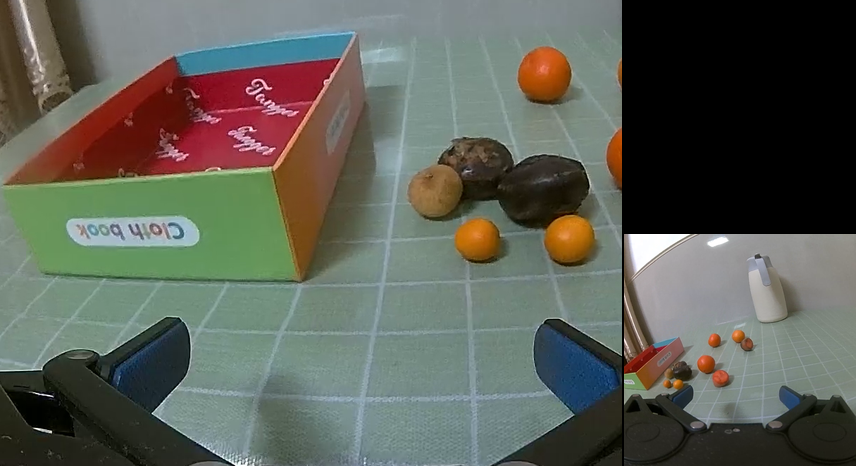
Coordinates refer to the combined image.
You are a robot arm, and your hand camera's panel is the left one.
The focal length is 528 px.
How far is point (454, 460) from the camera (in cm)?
14.0
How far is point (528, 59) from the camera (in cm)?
36.6
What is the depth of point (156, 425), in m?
0.071
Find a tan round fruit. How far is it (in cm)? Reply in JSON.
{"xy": [436, 189], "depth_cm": 25.0}
